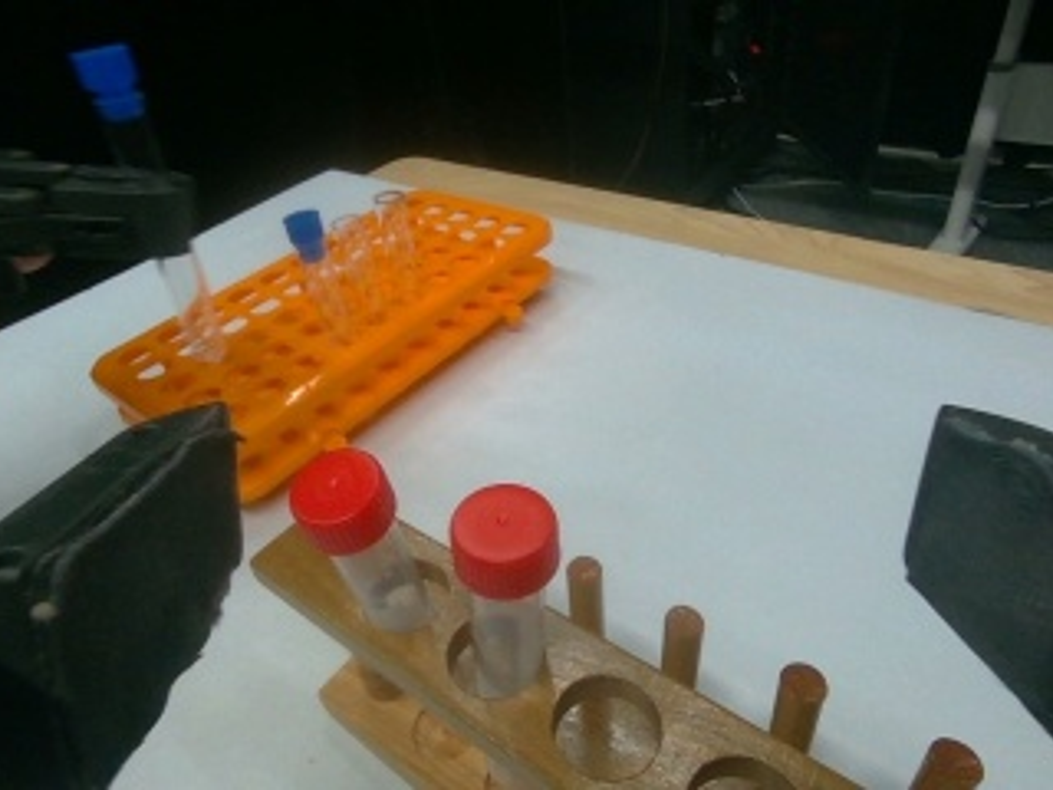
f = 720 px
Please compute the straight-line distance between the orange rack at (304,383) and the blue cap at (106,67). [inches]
5.8 in
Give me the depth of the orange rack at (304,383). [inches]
12.9 in
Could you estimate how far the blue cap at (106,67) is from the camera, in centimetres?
22.5 cm
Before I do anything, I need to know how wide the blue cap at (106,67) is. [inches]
0.6 in
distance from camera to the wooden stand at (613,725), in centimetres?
15.7 cm
